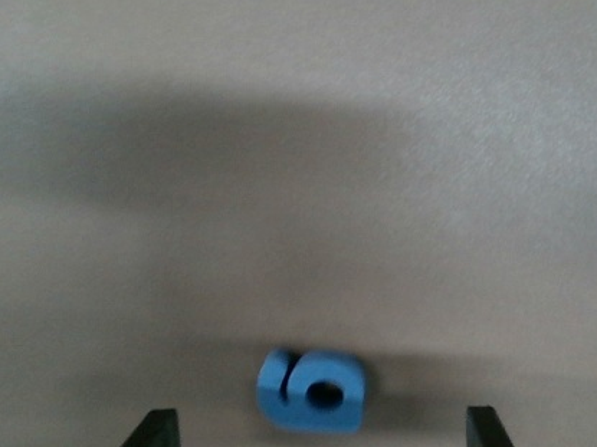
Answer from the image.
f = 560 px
Prompt: In this picture, how far from the camera is the surface at (461, 270)?
Response: 6.6 in

Prompt: How far does the camera sit from the surface at (358, 395)?
Response: 6.7 in

Prompt: How much is the distance from the surface at (461, 270) to the surface at (271, 288)?
Response: 2.3 in

Prompt: What's the z-distance of the surface at (469, 89) from the camera?
Response: 6.3 in

Prompt: Find the distance between the surface at (52, 311) and the camera.
Response: 7.1 in

